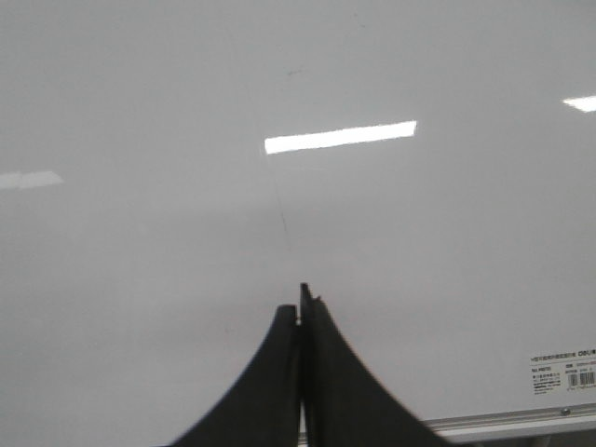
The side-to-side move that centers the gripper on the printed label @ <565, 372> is 7.1 in to the right.
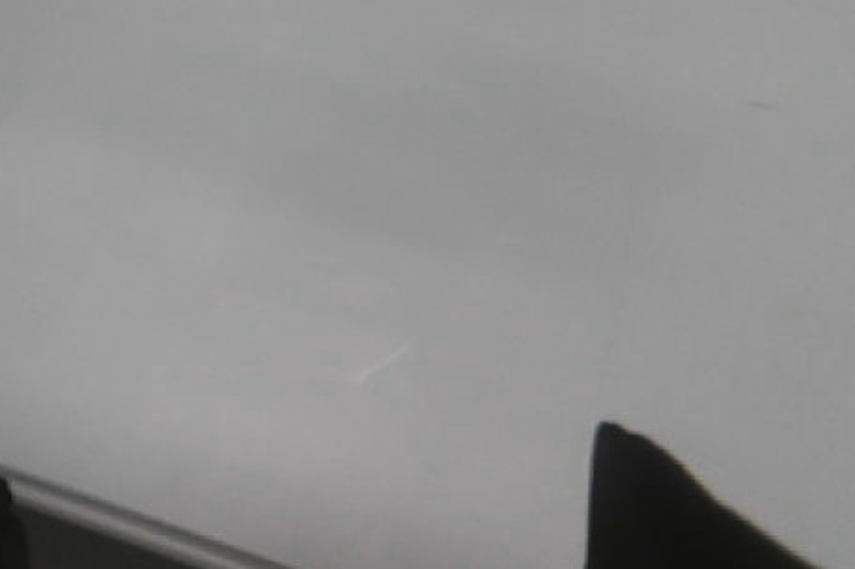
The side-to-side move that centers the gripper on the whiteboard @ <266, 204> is 0.6 in to the left.
